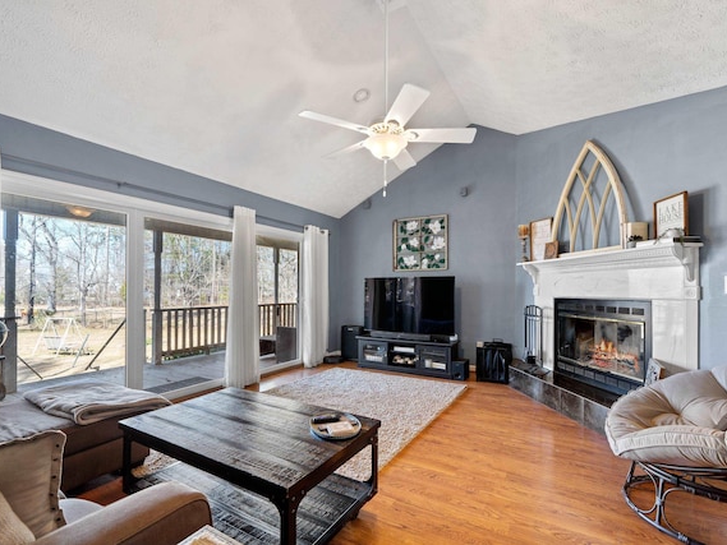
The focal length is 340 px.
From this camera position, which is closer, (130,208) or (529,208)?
(130,208)

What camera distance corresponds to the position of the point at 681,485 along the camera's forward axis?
60.1 inches

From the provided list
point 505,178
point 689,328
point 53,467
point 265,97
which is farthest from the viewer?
point 505,178

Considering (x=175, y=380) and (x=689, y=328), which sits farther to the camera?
(x=175, y=380)

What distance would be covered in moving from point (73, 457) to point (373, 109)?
3768 millimetres

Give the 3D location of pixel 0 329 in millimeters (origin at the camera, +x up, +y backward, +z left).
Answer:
(-420, -2670, 2641)

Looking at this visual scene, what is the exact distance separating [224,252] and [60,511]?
11.5 ft

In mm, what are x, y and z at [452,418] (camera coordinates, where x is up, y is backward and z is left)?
(-1325, -3089, -822)

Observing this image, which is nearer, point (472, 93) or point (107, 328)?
point (107, 328)

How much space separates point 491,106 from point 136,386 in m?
4.73

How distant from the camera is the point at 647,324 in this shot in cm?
274

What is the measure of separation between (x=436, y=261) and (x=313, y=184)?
6.78ft

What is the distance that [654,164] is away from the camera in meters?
2.77

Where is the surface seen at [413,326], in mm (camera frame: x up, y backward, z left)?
(-757, -4819, -716)

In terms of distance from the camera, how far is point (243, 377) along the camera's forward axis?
4101 mm

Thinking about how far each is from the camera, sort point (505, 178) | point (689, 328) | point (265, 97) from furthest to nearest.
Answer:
1. point (505, 178)
2. point (265, 97)
3. point (689, 328)

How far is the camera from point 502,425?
289 cm

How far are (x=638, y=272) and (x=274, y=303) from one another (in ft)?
14.1

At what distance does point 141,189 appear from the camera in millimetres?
3301

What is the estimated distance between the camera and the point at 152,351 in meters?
3.66

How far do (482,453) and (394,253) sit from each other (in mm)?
3440

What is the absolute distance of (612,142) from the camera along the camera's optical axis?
124 inches

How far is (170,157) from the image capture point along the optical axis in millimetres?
3394
